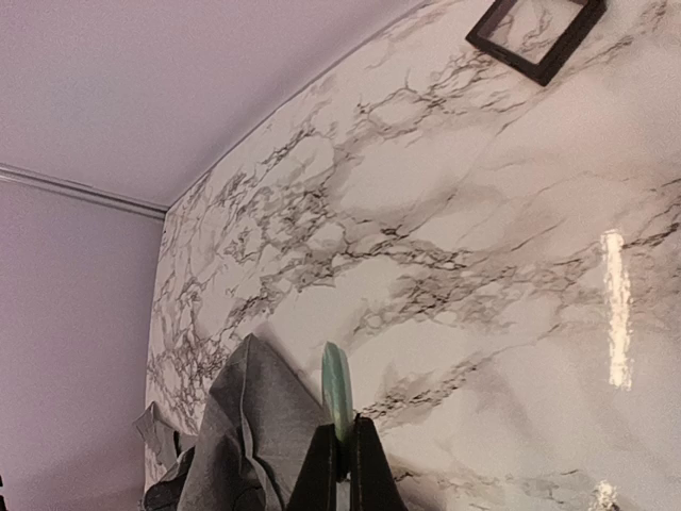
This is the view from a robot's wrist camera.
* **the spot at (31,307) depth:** 62.0 centimeters
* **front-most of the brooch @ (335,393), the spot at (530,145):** the brooch @ (335,393)
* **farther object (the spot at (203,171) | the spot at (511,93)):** the spot at (203,171)
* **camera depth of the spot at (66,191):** 70.1 centimeters
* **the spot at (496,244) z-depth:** 17.7 centimeters
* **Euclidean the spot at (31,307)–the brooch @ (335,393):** 85.6 centimeters
